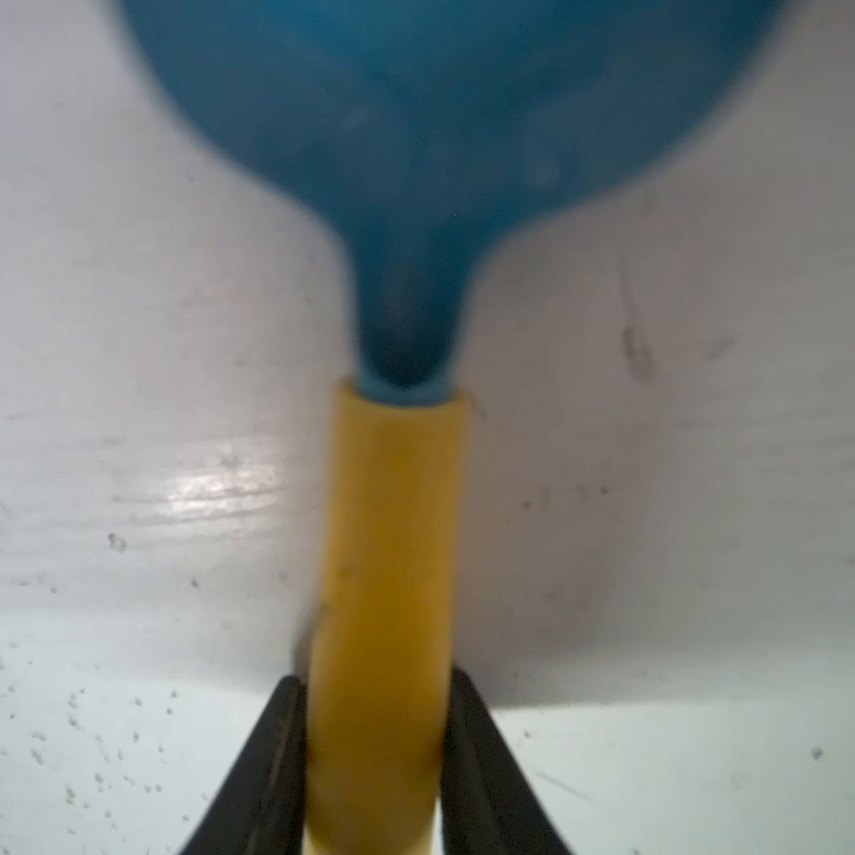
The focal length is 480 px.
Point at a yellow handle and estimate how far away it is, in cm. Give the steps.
Pixel: (382, 633)
Endpoints: (318, 618), (450, 630)
Span in the image = √((450 - 318)² + (630 - 618)²) = 133 px
Physical span ≈ 2.1 cm
Distance = focal length × physical span / span in the image = 480 × 2.1 / 133 = 7.6 cm
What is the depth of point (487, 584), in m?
0.084
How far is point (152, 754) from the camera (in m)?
0.110
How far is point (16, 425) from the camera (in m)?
0.077
